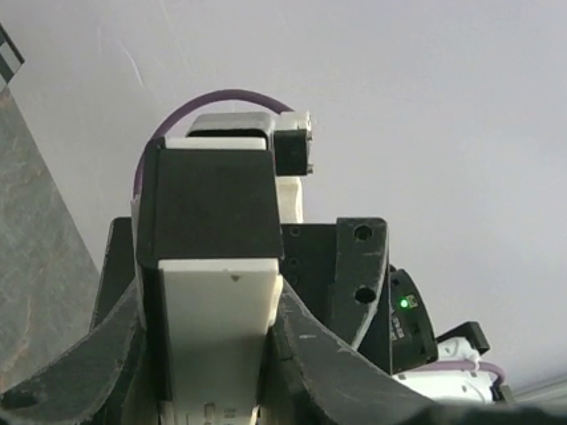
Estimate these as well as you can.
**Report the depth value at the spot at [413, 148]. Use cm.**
81.1 cm

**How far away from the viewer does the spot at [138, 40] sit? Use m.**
0.772 m

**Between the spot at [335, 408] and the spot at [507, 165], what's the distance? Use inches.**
32.0 in

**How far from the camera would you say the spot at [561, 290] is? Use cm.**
86.2 cm

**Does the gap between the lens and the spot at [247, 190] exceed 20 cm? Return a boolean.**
False

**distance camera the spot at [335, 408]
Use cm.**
6.6 cm

